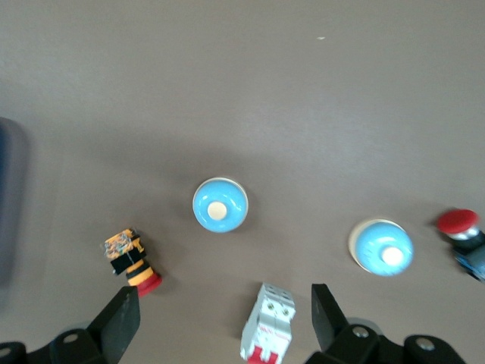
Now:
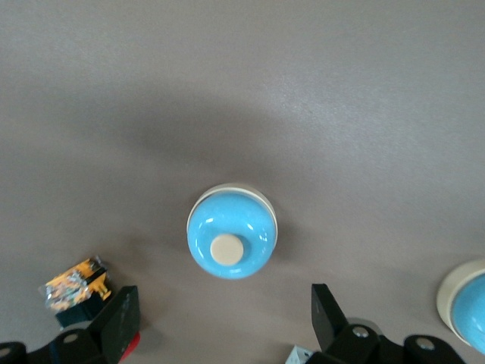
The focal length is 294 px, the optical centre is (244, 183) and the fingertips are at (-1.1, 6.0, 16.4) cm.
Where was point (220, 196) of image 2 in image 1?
[212, 183]
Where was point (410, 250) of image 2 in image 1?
[330, 213]
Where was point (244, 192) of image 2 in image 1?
[227, 180]
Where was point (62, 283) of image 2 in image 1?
[115, 240]
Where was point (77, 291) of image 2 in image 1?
[125, 245]
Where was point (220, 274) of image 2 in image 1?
[212, 229]
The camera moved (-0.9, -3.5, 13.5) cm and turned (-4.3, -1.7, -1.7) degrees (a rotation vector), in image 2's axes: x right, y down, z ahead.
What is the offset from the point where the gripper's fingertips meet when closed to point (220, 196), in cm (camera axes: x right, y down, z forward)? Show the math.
Same point in image 1: (212, 183)
Lens distortion: small
Corrected for the turn = (212, 183) rotated by (4.3, 1.7, 1.7) degrees = (221, 160)
Disparity in y = 160 − 196 = -36 px
Pixels from centre = 160 − 183 = -23 px
Depth = (focal length × move down − pixels from centre × move ahead) ÷ disparity = (294 × (-3.5) − (-23) × 13.5) ÷ (-36) = (-1029 − (-310.5)) ÷ (-36) = -718.5 ÷ (-36) = 20.0 cm
Right of the camera = (x − centre x) × depth ÷ focal length = (220 − 244) × 20.0 ÷ 294 = -1.6 cm
Down from the camera = (y − centre y) × depth ÷ focal length = (196 − 183) × 20.0 ÷ 294 = 0.9 cm
From the fingertips = (right, down, depth) − fingertips = (-1.6, 0.9, 20.0) − (-1.1, 6.0, 16.4) = (-0.5, -5.1, 3.6) cm
If I closed now, would that point be between the fingertips? no
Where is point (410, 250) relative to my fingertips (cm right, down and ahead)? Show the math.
Same point in image 1: (330, 213)
Lens distortion: small
Corrected for the turn = (330, 213) rotated by (4.3, 1.7, 1.7) degrees = (338, 194)
Disparity in x = 338 − 410 = -72 px
Pixels from centre = 338 − 244 = 94 px
Depth = (focal length × move right − pixels from centre × move ahead) ÷ disparity = (294 × (-0.9) − 94 × 13.5) ÷ (-72) = (-264.6 − 1269) ÷ (-72) = -1533.6 ÷ (-72) = 21.3 cm
Right of the camera ≈ 12.1 cm
Down from the camera ≈ 5.0 cm
From the fingertips = (right, down, depth) − fingertips = (12.1, 5.0, 21.3) − (-1.1, 6.0, 16.4) = (13.2, -1.0, 4.9) cm
If I closed now, would that point be between the fingertips? no
